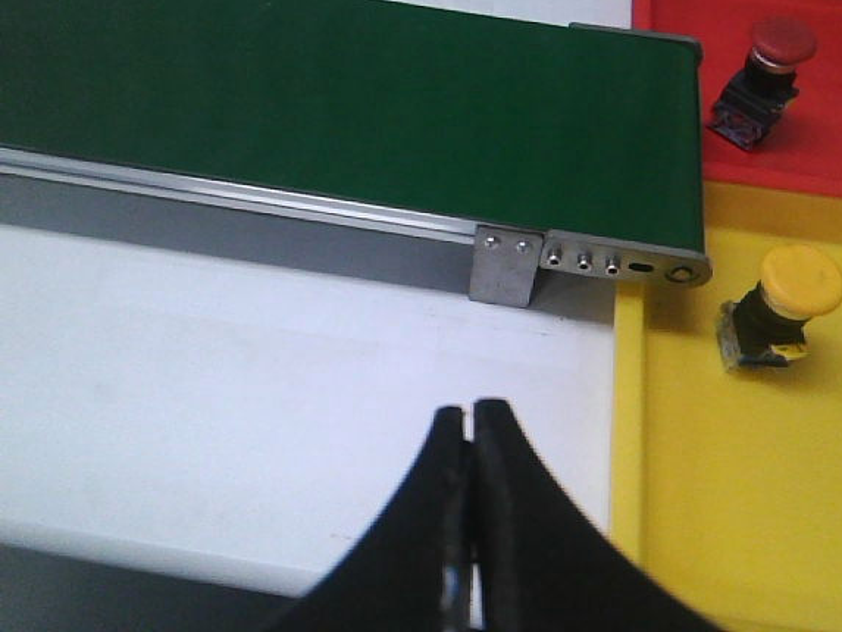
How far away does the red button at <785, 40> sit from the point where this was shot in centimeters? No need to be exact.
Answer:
Approx. 42 centimetres.
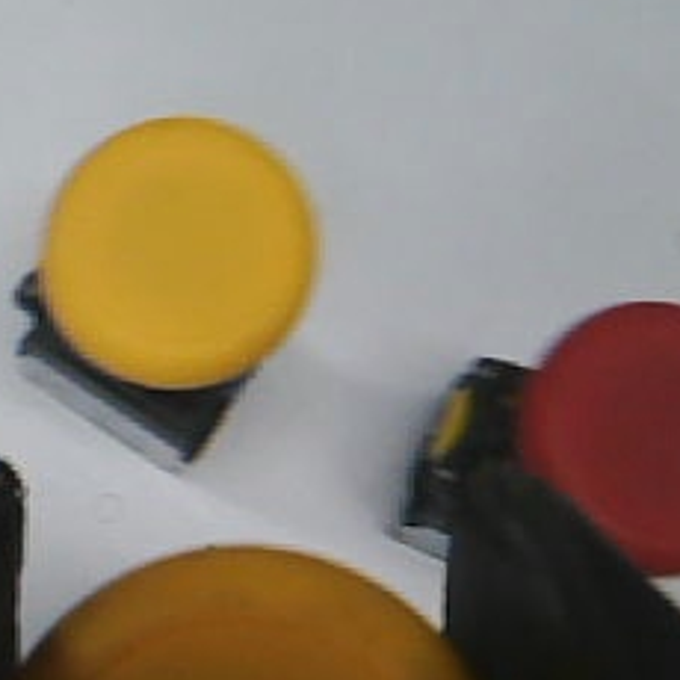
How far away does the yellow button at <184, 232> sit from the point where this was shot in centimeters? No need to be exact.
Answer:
Approx. 19 centimetres.
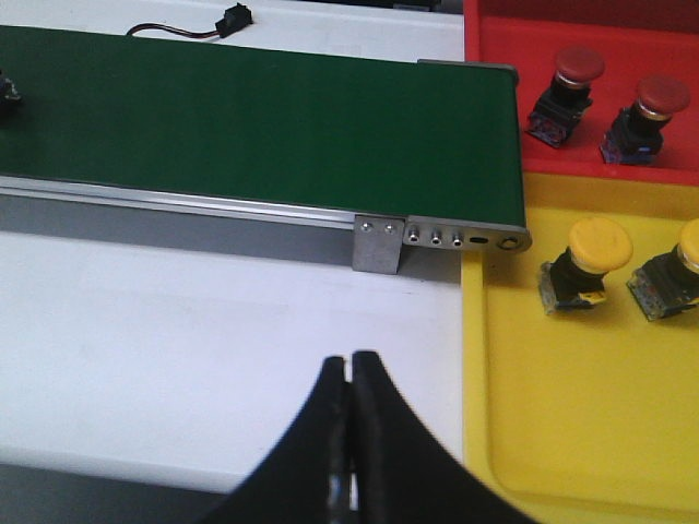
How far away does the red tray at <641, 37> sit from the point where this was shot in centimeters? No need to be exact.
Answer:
Approx. 55 centimetres.
